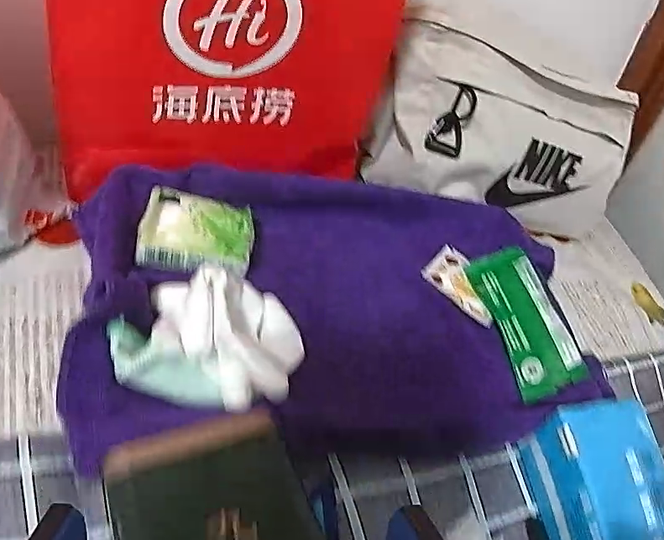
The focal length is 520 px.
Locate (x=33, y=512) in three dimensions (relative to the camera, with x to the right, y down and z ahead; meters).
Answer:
(-0.142, 0.113, 0.197)

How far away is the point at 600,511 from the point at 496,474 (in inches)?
3.04

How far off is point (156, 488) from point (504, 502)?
0.728 ft

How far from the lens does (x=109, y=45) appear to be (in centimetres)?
28.2

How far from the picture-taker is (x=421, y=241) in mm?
434

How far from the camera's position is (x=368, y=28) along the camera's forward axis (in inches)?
12.80

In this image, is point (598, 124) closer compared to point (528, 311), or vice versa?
point (528, 311)

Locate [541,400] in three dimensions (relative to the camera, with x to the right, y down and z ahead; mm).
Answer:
(154, 85, 343)

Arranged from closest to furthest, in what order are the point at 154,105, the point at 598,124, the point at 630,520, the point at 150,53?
the point at 630,520 → the point at 150,53 → the point at 154,105 → the point at 598,124

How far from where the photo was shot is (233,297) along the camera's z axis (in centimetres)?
27.6

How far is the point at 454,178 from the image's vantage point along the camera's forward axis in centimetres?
43.8

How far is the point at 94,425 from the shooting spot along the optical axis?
196 millimetres

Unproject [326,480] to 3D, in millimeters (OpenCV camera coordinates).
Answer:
(-1, 114, 265)

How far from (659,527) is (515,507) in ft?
0.33

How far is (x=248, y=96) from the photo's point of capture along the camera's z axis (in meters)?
0.34

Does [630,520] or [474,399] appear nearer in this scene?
[630,520]

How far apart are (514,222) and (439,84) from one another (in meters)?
0.14

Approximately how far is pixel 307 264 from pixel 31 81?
286mm

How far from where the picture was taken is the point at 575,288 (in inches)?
18.80

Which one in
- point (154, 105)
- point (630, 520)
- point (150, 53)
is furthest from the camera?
point (154, 105)

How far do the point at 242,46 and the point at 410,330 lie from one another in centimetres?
22.2

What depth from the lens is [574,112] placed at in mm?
465

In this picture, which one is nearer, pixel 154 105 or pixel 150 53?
pixel 150 53
